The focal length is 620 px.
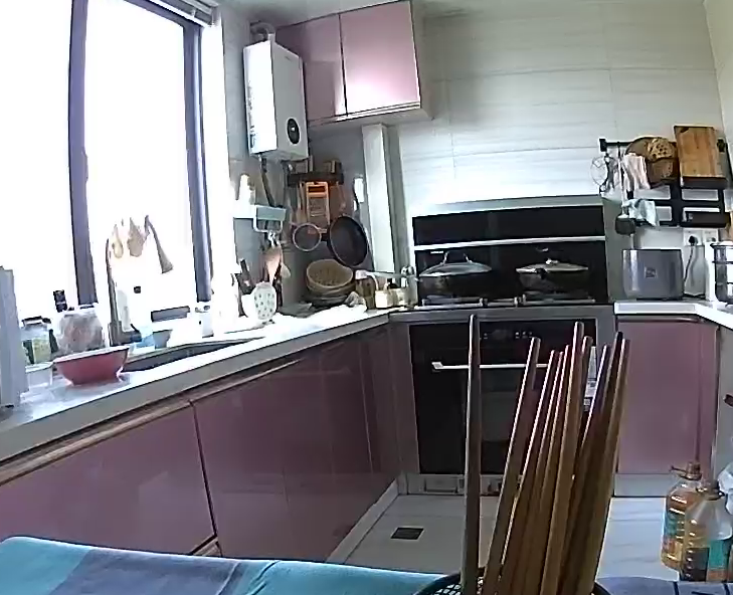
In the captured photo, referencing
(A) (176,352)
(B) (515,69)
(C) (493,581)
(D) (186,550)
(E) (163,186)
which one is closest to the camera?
(C) (493,581)

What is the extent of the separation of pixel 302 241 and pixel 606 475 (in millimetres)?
2776

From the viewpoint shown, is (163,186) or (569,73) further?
(569,73)

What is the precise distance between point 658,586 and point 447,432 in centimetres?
218.8

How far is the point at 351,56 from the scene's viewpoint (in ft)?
9.30

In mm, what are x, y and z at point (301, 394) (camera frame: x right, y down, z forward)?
(-192, 281, 1794)

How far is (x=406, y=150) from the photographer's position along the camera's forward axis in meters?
3.06

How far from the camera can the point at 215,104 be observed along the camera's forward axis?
2529mm

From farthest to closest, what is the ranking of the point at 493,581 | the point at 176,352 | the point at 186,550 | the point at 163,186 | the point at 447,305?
the point at 447,305, the point at 163,186, the point at 176,352, the point at 186,550, the point at 493,581

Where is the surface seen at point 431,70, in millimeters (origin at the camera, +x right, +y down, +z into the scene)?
(307, -1167, 2989)

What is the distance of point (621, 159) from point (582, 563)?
2781mm

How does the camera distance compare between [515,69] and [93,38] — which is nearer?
[93,38]

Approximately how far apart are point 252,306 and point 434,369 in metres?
0.79

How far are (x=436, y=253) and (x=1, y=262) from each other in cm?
188.2

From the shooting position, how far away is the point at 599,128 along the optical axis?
274.6 cm

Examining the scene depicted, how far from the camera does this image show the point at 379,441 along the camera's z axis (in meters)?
2.45

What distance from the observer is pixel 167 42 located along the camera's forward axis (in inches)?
93.80

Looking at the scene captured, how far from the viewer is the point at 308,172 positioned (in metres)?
3.05

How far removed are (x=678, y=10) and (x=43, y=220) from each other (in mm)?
2880

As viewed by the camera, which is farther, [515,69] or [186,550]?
[515,69]

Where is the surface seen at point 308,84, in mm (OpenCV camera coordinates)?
(-290, -1056, 2911)

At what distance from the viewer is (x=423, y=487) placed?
2546 mm

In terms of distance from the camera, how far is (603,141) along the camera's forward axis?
2738 millimetres
